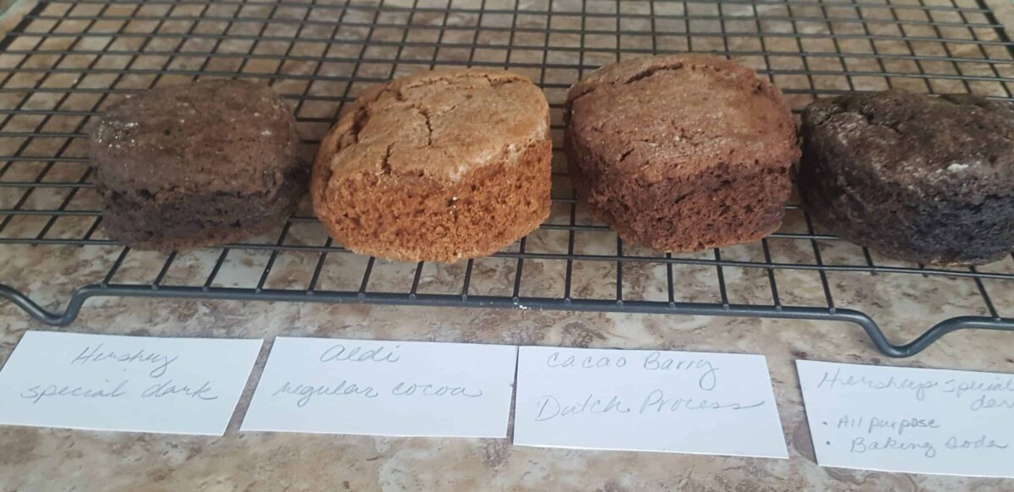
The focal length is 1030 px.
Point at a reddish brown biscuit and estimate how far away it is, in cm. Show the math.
Position in the image: (436, 167)
Edges: (314, 202), (547, 135)
Span in pixels = sqrt((547 - 314)^2 + (202 - 135)^2) = 242 px
Real span ≈ 8.3 cm
Depth = focal length * real span / span in pixels = 1030 * 8.3 / 242 = 35.3 cm
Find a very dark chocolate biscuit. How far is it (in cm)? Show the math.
Position in the image: (197, 166)
Edges: (95, 179), (296, 149)
Span in pixels = sqrt((296 - 95)^2 + (179 - 149)^2) = 203 px
Real span ≈ 7.1 cm
Depth = focal length * real span / span in pixels = 1030 * 7.1 / 203 = 36.0 cm
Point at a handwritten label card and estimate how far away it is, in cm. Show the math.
Position in the image: (384, 389)
Edges: (255, 390), (511, 389)
Span in pixels = sqrt((511 - 255)^2 + (390 - 389)^2) = 256 px
Real span ≈ 8.8 cm
Depth = focal length * real span / span in pixels = 1030 * 8.8 / 256 = 35.4 cm
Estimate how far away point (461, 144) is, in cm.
34.5
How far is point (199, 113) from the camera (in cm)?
36.9
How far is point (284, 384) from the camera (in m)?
0.357
